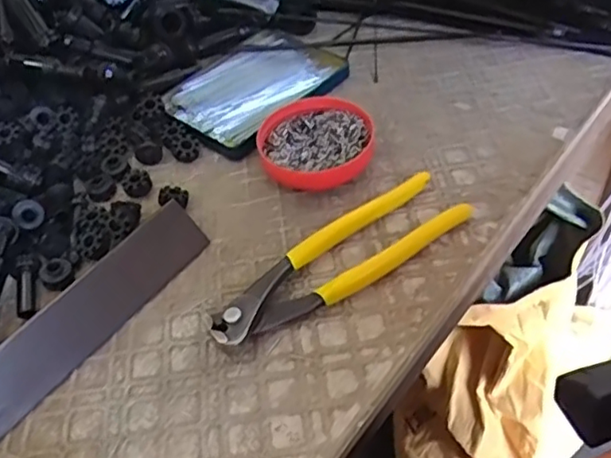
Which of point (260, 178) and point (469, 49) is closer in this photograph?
point (260, 178)

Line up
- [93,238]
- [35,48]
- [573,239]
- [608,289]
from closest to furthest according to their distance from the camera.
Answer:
[93,238]
[35,48]
[573,239]
[608,289]

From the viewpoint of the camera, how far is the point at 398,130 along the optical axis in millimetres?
448

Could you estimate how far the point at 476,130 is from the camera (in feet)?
1.454

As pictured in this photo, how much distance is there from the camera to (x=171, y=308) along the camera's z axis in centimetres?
36.8

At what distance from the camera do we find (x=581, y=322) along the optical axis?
105.1 centimetres

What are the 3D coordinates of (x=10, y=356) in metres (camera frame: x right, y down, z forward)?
(-0.154, 0.067, 0.331)

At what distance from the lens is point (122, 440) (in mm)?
313

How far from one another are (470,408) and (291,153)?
0.558 meters

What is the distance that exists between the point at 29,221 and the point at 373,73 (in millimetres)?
281

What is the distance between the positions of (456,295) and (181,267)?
0.163 meters

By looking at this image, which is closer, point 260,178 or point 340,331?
point 340,331

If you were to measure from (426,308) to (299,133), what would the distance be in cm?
16.9

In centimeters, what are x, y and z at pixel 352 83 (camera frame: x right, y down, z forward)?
(3.7, -11.6, 50.2)

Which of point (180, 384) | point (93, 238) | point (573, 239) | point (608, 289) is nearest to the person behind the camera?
point (180, 384)

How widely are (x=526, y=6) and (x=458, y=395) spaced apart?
1.744ft

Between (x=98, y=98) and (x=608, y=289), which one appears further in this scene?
(x=608, y=289)

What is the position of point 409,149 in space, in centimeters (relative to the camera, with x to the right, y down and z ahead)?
(7.2, -5.5, 43.9)

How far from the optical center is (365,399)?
0.312 metres

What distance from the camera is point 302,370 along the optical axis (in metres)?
0.327

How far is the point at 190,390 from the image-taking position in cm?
32.8

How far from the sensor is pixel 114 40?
0.505m

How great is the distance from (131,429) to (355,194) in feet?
0.645
